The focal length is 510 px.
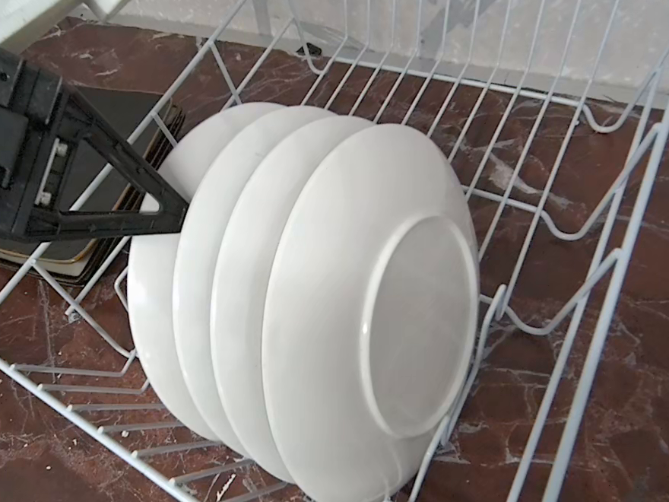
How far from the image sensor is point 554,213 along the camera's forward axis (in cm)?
43.5

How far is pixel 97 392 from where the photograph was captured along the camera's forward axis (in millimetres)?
393

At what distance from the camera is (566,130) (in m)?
0.478

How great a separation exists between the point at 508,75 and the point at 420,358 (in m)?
0.343

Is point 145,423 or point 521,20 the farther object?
point 521,20

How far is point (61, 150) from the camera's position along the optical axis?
0.210m

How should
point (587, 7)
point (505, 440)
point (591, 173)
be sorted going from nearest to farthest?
point (505, 440) < point (591, 173) < point (587, 7)

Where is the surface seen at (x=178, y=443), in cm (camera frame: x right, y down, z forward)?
(-11.7, 13.3, 36.2)

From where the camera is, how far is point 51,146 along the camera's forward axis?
0.663 ft

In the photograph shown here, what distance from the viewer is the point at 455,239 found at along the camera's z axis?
302mm

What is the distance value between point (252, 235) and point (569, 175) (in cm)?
31.7

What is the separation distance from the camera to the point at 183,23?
666 millimetres

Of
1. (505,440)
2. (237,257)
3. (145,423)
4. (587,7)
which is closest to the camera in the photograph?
(237,257)

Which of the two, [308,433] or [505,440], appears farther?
[505,440]

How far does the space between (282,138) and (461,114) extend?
28.8 cm

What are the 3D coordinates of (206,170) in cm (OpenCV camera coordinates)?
(-6.6, -3.8, 25.4)

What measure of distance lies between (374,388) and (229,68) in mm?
455

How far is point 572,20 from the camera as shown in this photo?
494 millimetres

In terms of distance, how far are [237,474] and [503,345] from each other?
0.676 ft

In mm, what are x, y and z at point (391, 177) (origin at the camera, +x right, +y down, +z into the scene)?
(26, -34, 267)

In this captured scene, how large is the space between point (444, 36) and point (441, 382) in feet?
1.218

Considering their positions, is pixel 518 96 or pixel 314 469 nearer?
pixel 314 469

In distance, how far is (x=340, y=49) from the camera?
1.949 ft
